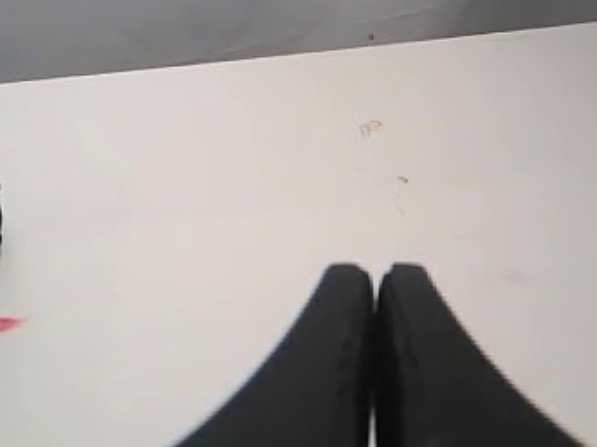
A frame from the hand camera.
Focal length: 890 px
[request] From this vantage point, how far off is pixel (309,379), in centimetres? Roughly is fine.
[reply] 9
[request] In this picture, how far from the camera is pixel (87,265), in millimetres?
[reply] 501
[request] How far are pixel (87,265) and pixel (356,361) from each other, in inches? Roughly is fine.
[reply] 17
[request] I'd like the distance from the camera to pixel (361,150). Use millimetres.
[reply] 572
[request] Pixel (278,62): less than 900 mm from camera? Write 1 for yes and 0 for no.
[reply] 1
